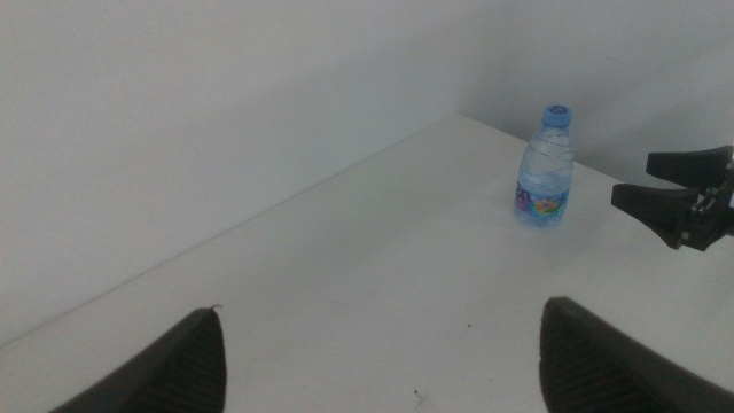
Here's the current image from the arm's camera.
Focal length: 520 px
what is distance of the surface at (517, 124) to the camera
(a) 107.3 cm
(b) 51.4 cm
a
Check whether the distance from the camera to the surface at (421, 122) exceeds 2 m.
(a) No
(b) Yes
a
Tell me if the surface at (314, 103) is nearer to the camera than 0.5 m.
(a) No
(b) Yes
a
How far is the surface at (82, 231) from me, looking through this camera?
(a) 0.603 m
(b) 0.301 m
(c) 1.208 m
a
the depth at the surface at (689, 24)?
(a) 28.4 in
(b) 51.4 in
a
